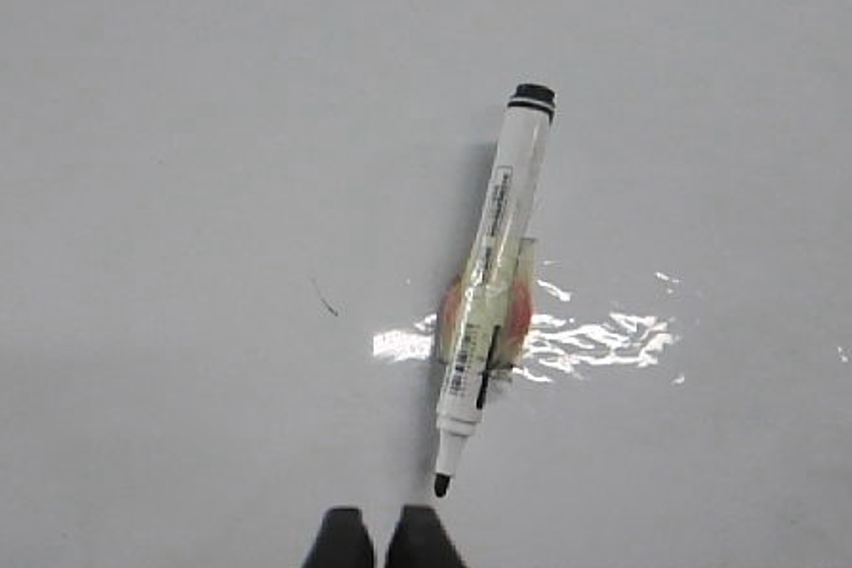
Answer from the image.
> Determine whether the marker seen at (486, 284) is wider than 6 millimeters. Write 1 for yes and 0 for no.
1
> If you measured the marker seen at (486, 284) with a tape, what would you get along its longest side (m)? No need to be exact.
Somewhere around 0.14 meters.
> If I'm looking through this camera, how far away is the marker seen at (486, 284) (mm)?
It's about 304 millimeters away.
